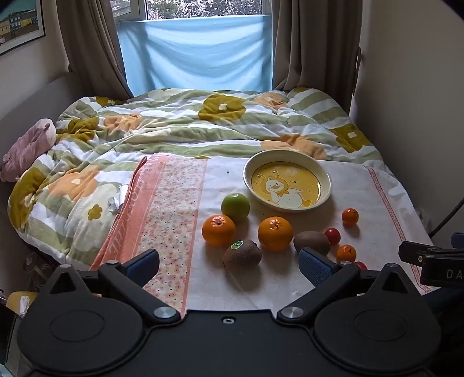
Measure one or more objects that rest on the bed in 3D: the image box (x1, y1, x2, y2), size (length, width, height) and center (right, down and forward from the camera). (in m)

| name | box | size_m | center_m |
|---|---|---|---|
| brown kiwi | [223, 239, 262, 268] | [0.058, 0.041, 0.039] | [0.015, 0.111, 0.335] |
| orange fruit | [258, 216, 293, 252] | [0.054, 0.051, 0.046] | [0.073, 0.082, 0.358] |
| orange fruit | [202, 214, 235, 247] | [0.052, 0.050, 0.042] | [-0.022, 0.077, 0.368] |
| cherry tomato | [324, 227, 341, 245] | [0.028, 0.023, 0.023] | [0.185, 0.090, 0.364] |
| cherry tomato | [342, 208, 359, 226] | [0.032, 0.029, 0.029] | [0.238, 0.058, 0.390] |

